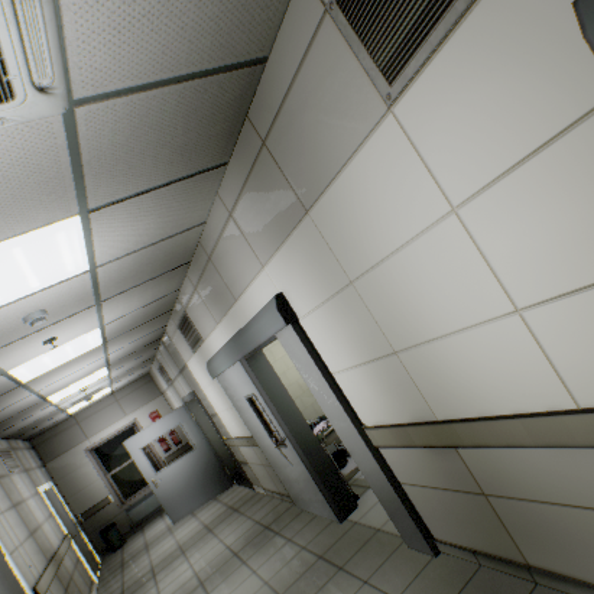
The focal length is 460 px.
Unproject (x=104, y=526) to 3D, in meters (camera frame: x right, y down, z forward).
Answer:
(-4.59, 5.61, 11.99)

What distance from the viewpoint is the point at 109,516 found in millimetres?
12075

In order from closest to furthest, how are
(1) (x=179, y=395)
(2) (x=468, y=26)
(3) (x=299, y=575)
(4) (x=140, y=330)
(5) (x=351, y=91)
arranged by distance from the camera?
(2) (x=468, y=26)
(5) (x=351, y=91)
(3) (x=299, y=575)
(4) (x=140, y=330)
(1) (x=179, y=395)

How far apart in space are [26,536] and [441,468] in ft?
21.7

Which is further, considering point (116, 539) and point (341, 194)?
point (116, 539)

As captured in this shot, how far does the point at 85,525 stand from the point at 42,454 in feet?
6.57

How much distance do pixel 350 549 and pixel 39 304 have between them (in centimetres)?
349

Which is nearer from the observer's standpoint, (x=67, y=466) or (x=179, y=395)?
(x=179, y=395)

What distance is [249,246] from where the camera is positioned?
3.75 metres

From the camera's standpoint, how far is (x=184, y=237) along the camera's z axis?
4282 millimetres

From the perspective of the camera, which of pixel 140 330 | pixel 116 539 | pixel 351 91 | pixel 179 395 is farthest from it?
pixel 116 539

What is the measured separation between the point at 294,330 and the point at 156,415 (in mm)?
10523

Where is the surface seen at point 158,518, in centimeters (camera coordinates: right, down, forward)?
(-338, 554, 1212)

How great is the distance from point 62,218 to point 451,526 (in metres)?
3.23

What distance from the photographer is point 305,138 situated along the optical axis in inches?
97.5

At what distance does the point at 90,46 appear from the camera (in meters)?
1.77

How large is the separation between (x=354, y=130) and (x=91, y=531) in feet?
41.9

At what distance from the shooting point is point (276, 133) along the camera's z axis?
2.68 metres

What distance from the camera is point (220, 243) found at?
4.23 meters

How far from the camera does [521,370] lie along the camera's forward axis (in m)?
1.96

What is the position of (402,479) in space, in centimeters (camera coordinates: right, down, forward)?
(82, 140, 347)

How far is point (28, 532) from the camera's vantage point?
723 centimetres

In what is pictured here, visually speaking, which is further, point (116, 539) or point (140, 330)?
point (116, 539)
